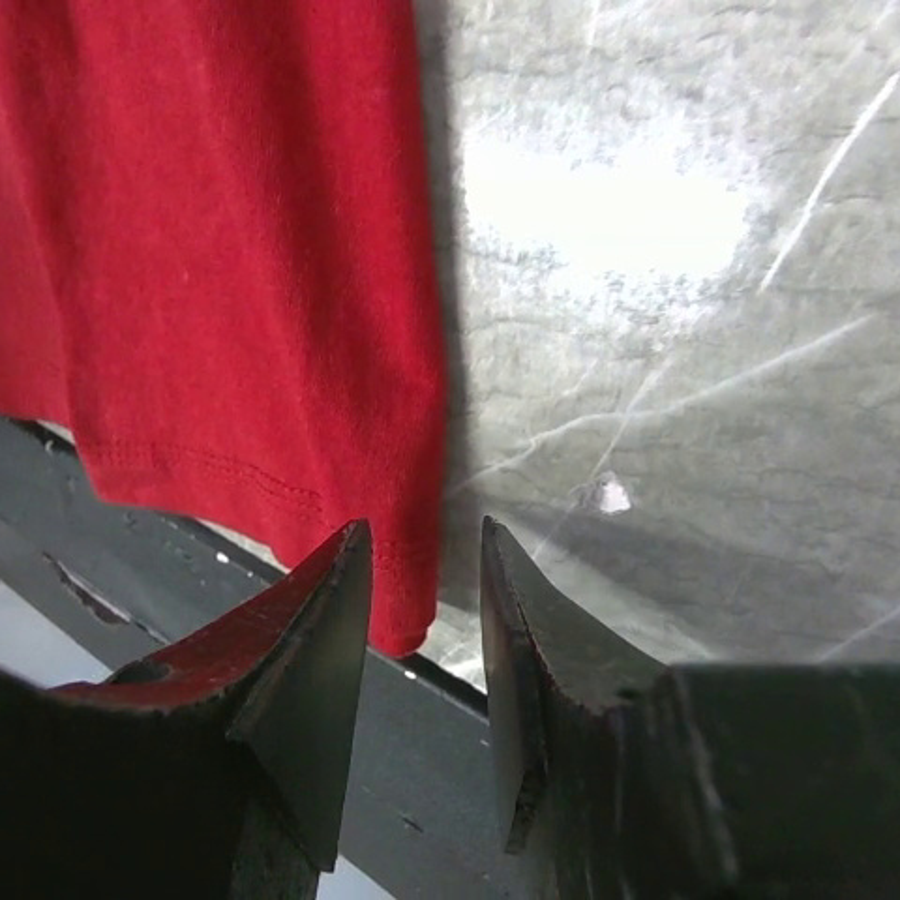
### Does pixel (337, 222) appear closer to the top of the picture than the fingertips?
Yep

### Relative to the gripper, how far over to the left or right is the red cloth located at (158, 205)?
2.7 inches left

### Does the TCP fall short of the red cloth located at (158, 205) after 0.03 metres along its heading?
Yep

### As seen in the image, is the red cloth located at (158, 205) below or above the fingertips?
Above

